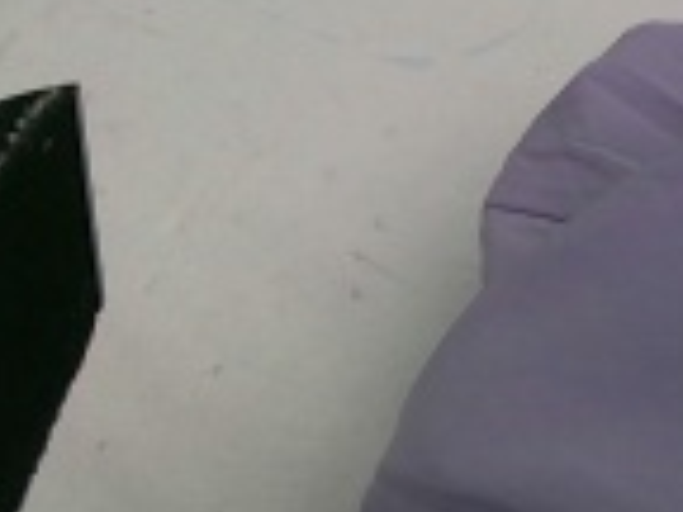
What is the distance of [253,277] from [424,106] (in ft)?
0.235

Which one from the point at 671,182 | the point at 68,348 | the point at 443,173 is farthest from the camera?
the point at 443,173

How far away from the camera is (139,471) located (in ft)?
0.679

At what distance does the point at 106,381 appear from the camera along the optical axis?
0.220 metres

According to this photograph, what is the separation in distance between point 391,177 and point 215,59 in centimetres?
6.6

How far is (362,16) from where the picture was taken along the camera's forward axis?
0.299 metres

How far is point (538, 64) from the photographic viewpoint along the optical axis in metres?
0.286

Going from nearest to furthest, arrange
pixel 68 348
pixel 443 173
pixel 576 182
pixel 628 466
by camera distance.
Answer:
pixel 68 348, pixel 628 466, pixel 576 182, pixel 443 173

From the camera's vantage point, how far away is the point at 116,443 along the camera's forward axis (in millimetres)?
211

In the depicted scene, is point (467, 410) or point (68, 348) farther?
point (467, 410)

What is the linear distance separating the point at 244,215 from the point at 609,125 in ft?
0.310

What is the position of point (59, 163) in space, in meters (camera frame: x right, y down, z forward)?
(-0.027, -0.009, 0.100)

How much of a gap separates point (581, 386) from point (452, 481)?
0.88 inches

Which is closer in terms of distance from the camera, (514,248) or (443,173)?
(514,248)

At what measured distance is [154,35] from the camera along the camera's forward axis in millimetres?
294

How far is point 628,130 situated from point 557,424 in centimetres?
7.5

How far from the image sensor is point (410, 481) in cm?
14.5

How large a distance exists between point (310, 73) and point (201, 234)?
2.51 inches

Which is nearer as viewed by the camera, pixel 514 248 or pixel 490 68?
pixel 514 248

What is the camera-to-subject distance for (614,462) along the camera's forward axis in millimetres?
132

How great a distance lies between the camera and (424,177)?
25.8 cm

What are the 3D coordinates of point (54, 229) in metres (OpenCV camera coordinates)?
(-0.027, -0.003, 0.098)

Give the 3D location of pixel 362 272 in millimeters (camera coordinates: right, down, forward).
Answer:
(5, 4, 238)
